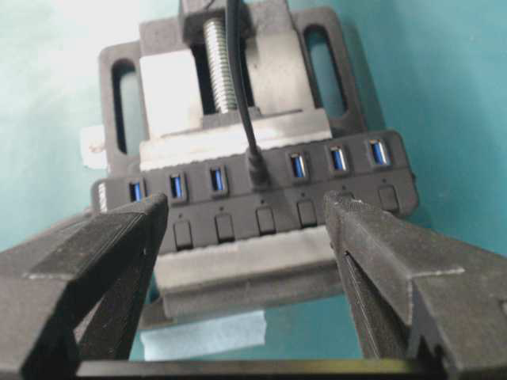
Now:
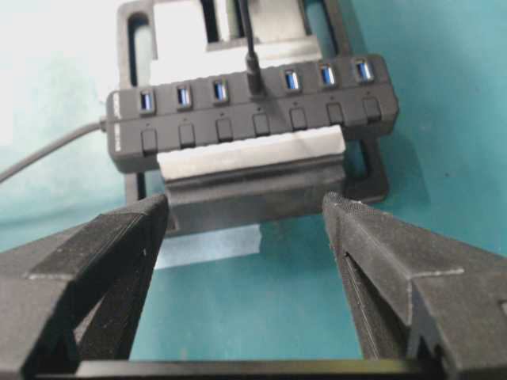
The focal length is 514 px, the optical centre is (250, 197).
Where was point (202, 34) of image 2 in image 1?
[195, 94]
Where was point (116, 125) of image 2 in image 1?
hidden
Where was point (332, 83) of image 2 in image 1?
[344, 169]
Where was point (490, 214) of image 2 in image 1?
out of view
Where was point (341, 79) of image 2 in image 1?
[353, 164]
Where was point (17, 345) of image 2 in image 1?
on the gripper
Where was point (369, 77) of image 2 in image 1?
[385, 162]
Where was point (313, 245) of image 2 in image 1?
[322, 335]
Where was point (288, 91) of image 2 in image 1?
[295, 180]
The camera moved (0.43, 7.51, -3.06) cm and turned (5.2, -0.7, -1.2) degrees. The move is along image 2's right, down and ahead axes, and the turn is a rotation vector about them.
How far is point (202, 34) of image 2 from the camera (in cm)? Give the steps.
Match in image 1: (195, 94)
Lens distortion: small
Corrected for the turn = (195, 94) rotated by (-5.2, 0.7, 1.2) degrees = (204, 141)
Parallax in y = 141 - 34 = 107 px
Pixels from centre = 141 - 197 = -56 px
Depth = (focal length * move down - pixels from centre * move ahead) / parallax = (514 * 7.51 - (-56) * (-3.06)) / 107 = (3860.14 - 171.36) / 107 = 3688.78 / 107 = 34.5 cm
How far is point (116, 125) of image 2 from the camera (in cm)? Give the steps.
Match in image 1: hidden, so can't triangulate
Depth: about 28.9 cm
